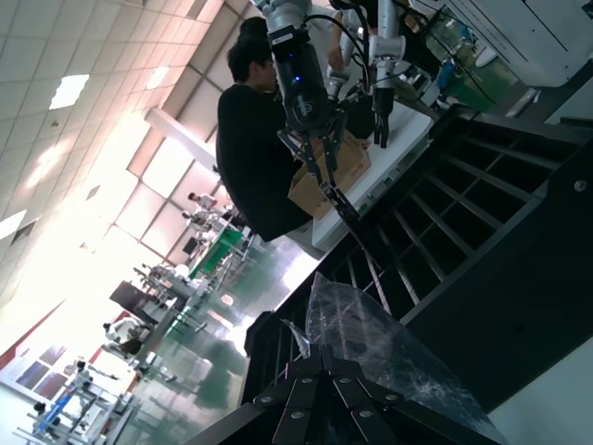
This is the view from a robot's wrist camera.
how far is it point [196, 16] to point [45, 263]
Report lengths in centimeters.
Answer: 559.2 centimeters
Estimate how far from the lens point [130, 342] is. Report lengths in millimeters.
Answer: 5457 millimeters
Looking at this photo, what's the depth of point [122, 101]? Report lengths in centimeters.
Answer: 600.9 centimeters
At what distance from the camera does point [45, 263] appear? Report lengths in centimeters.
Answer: 723.0 centimeters
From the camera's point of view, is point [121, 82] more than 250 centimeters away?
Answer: yes
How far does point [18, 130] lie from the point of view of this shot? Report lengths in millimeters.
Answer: 4310 millimeters
